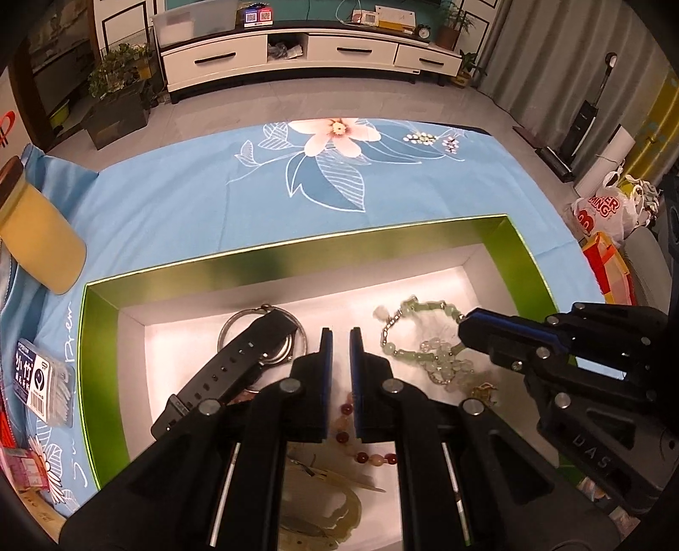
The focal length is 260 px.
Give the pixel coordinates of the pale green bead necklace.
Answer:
(418, 307)

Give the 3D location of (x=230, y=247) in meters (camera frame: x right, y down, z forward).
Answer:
(-0.088, -0.017, 0.197)

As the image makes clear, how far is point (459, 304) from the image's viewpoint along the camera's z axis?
195 millimetres

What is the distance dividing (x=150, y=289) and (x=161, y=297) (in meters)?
0.01

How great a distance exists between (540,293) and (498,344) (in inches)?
2.67

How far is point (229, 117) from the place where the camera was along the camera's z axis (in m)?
1.03

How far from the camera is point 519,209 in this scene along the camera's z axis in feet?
0.91

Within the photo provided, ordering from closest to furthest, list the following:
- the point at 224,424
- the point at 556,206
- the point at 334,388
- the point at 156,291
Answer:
the point at 224,424 → the point at 156,291 → the point at 334,388 → the point at 556,206

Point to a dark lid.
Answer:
[9, 178]

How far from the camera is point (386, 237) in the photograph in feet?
0.45

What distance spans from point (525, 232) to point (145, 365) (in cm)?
39.9

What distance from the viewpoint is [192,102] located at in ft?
3.59

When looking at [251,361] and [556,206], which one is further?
[556,206]

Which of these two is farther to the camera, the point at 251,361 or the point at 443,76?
the point at 443,76

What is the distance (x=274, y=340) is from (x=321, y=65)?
1691 mm

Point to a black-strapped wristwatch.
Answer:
[238, 360]

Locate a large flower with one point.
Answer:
(339, 134)

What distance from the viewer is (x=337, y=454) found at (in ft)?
0.43

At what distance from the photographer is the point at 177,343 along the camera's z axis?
152 millimetres

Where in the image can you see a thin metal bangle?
(263, 312)

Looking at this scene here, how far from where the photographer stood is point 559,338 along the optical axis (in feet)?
0.28

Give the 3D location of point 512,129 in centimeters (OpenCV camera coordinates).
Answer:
(135.5, -109.8, 149.8)
